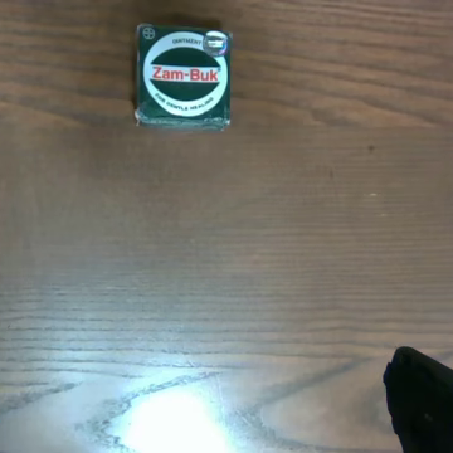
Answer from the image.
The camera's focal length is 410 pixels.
how far do the fingers have to go forward to get to the green Zam-Buk box seen at (183, 76)
Use a full sentence.
Moving straight along its axis, the tool tip reaches the level of the green Zam-Buk box seen at (183, 76) after 21.6 cm.
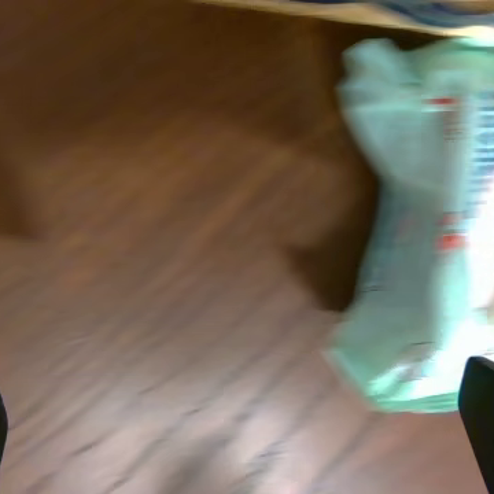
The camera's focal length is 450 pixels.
how far do the fingers have to go forward to get to the pale green packet seen at (471, 221)
Use a full sentence.
Moving straight along its axis, the tool tip reaches the level of the pale green packet seen at (471, 221) after 3.1 cm.
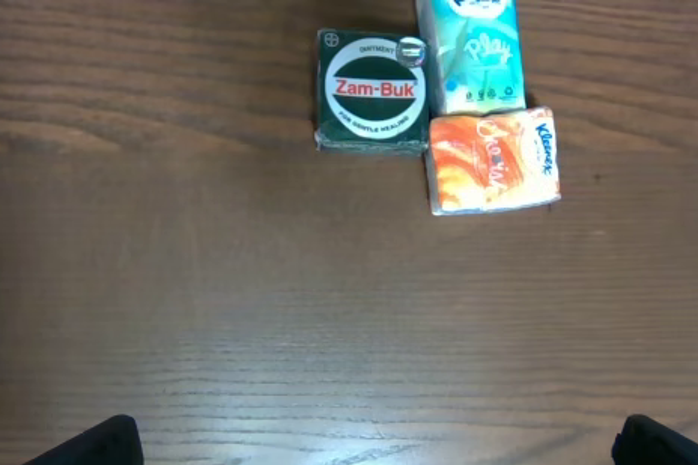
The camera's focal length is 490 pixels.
how far do the fingers have to go forward to get to the teal packet seen at (470, 53)
Use a full sentence.
Moving straight along its axis, the tool tip reaches the level of the teal packet seen at (470, 53) after 22.2 cm.
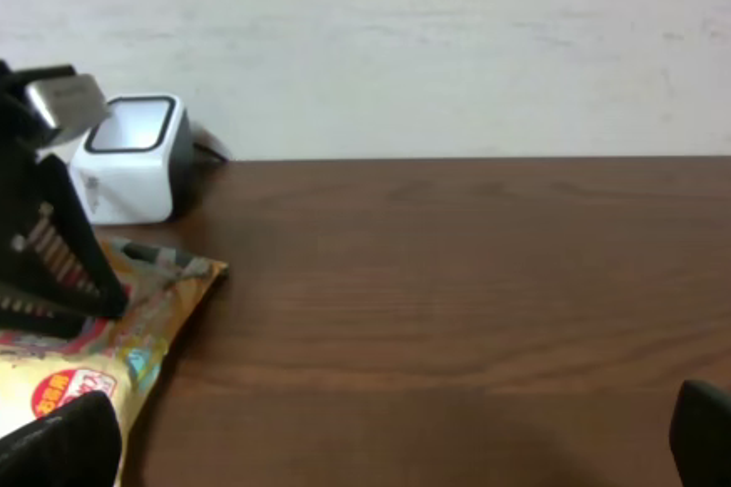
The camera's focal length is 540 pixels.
how far do the fingers have to go forward to get to the packet seen at (24, 384)
Use a full sentence.
Moving straight along its axis, the tool tip reaches the level of the packet seen at (24, 384) after 15.4 cm.
